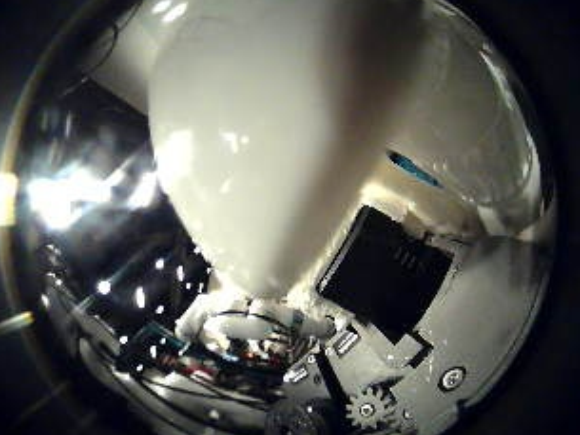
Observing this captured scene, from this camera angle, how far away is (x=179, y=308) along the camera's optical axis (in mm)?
3933

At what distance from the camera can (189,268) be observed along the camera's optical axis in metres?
4.32

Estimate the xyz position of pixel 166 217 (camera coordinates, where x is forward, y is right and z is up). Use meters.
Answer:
(2.969, -3.163, -0.019)

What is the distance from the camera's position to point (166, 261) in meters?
3.21

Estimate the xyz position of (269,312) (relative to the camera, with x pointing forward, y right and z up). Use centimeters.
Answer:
(45.6, -7.6, -34.1)

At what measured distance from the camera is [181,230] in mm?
3653

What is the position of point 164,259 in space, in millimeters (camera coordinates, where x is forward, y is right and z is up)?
(3121, -3508, -1190)

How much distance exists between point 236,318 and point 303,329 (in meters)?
0.25

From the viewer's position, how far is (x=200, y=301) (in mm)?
497

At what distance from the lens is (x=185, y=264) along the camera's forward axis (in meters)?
4.09

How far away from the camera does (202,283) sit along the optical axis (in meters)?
5.37

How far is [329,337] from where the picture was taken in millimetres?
445

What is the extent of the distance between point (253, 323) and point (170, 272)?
480.7cm

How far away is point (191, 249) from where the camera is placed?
4.25m
